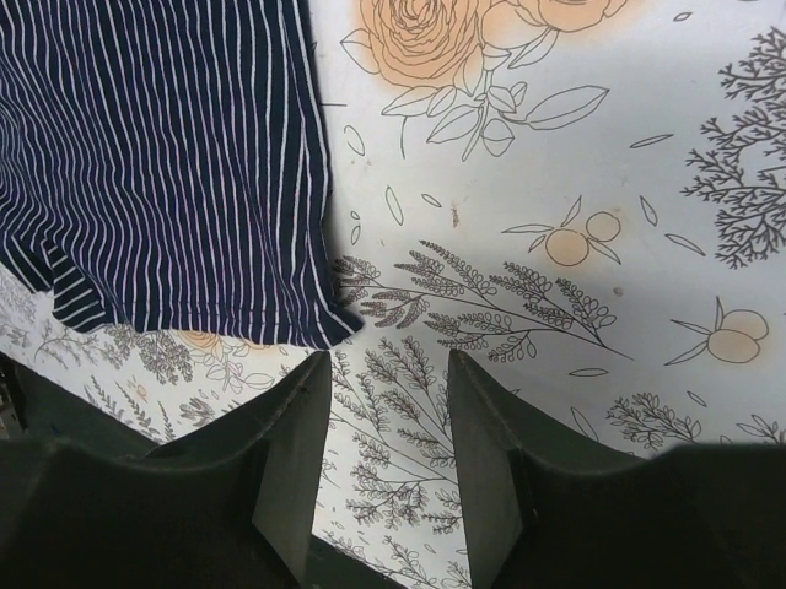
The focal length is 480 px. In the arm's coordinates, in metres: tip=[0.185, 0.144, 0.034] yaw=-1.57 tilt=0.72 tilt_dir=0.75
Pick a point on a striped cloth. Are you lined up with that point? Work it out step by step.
Striped cloth: pixel (165, 178)
Spot straight below the gripper: (424, 333)
Offset right in the image ≈ -0.124 m
Offset up in the image ≈ 0.046 m
Image right, in the arm's axes = (cos(yaw), sin(yaw)) = (cos(-1.57), sin(-1.57)) = (0.001, -1.000)
Image up, in the arm's axes = (-sin(yaw), cos(yaw)) = (1.000, 0.001)
Move = offset right × image right + offset up × image up = -0.124 × (0.001, -1.000) + 0.046 × (1.000, 0.001) = (0.046, 0.124) m
New position = tip + move = (0.185, 0.144) + (0.046, 0.124) = (0.231, 0.268) m
Length of the move = √(0.046² + 0.124²) = 0.132 m
Lined up (within 0.02 m)? 0.132 ≥ 0.02, so no
